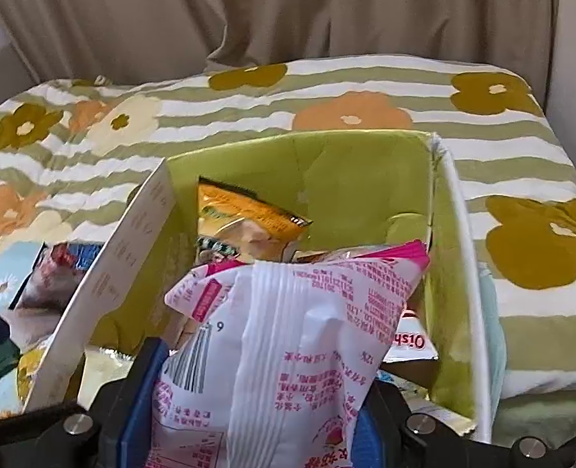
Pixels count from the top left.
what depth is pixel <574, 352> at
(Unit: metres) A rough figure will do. 0.39 metres
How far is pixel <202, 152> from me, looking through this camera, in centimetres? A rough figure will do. 35 centimetres
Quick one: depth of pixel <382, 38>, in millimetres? 1212 millimetres
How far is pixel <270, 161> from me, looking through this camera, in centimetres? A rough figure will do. 35 centimetres
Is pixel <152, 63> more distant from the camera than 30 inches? yes
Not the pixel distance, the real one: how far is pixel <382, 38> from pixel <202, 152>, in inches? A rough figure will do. 45 inches
